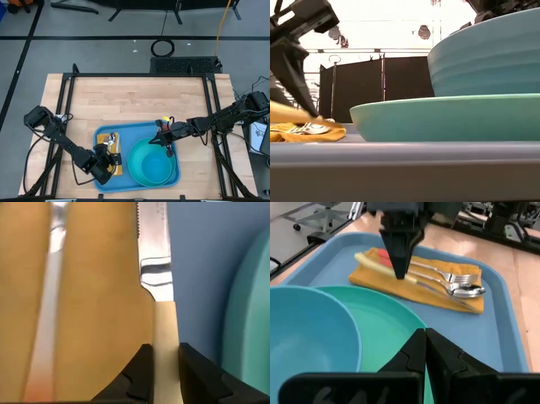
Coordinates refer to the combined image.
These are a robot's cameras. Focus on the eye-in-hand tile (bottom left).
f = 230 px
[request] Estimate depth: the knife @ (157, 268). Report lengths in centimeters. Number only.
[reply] 10.6
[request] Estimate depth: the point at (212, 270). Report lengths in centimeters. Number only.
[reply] 16.5
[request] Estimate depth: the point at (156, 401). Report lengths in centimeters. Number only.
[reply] 9.0
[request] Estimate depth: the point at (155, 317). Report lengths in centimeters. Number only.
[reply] 10.2
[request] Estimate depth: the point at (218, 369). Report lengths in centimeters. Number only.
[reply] 7.4
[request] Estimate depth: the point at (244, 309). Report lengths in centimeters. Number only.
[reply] 15.0
